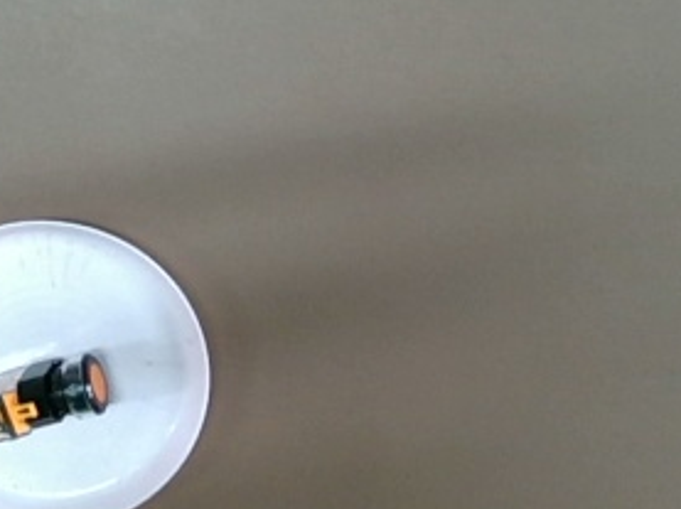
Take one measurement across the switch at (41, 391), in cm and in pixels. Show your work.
Actual span ≈ 3.4 cm
Endpoints: (34, 365), (51, 424)
Apparent span = √((51 − 34)² + (424 − 365)²) = 61 px
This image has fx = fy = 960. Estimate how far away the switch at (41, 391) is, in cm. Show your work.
Distance = focal length × actual span / apparent span = 960 × 3.4 / 61 = 53.5 cm
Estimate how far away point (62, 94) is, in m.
0.52
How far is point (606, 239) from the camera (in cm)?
55.6
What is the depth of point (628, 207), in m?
0.55
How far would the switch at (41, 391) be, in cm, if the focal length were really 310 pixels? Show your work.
Distance = focal length × actual span / apparent span = 310 × 3.4 / 61 = 17.3 cm
